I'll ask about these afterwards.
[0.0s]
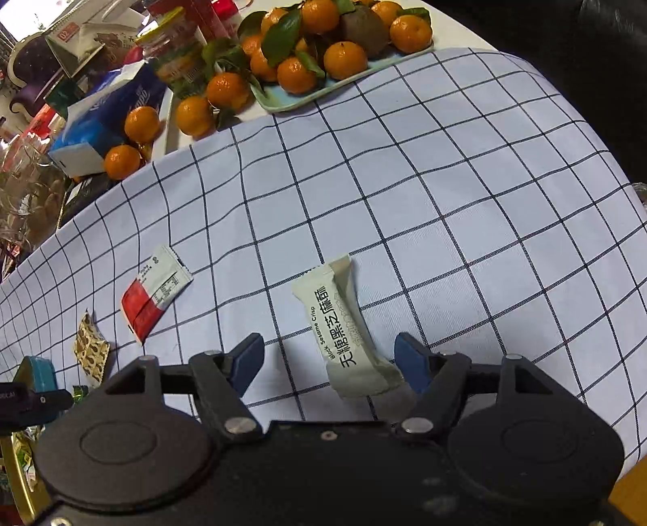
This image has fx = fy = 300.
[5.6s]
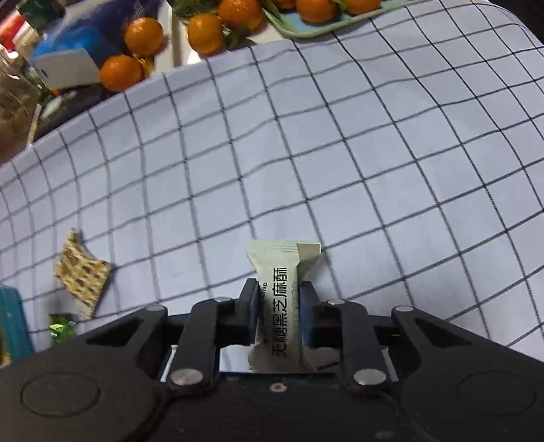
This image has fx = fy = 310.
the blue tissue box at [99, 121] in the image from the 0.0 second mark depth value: 22.9 cm
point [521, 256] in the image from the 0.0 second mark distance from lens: 16.2 cm
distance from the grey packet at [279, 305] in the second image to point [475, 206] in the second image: 14.7 cm
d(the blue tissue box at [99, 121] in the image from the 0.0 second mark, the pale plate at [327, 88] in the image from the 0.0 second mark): 25.3 cm
